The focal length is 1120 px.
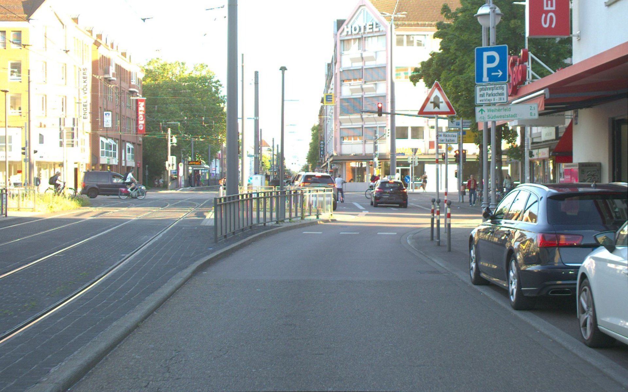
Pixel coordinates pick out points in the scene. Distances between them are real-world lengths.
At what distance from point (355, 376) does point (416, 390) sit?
698 millimetres

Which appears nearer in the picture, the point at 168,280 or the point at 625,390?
the point at 625,390

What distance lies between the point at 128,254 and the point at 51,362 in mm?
11928

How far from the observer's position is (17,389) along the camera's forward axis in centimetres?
770

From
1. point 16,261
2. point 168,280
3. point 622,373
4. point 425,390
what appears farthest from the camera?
point 16,261

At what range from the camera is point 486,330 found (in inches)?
450

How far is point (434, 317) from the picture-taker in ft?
40.8

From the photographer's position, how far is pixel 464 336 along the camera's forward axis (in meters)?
10.9

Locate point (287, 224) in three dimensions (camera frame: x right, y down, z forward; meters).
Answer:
(-0.69, 0.91, 31.65)

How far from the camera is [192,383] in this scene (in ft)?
27.6

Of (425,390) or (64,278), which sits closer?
(425,390)

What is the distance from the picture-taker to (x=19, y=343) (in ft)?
32.7

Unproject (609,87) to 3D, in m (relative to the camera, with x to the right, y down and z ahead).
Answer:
(6.04, -2.11, 22.76)

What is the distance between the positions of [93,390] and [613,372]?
158 inches

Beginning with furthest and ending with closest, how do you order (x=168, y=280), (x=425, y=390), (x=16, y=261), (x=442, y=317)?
(x=16, y=261) > (x=168, y=280) > (x=442, y=317) > (x=425, y=390)

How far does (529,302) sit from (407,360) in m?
3.34

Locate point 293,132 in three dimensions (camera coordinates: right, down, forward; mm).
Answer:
(-551, -1746, 33263)

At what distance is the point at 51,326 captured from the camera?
10.9m

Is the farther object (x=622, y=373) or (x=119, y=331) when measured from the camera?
(x=119, y=331)

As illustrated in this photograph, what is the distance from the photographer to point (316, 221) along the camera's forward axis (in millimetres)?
33687

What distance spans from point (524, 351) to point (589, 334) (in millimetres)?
602

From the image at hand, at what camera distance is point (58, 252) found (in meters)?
20.8

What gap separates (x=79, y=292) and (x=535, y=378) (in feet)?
23.1
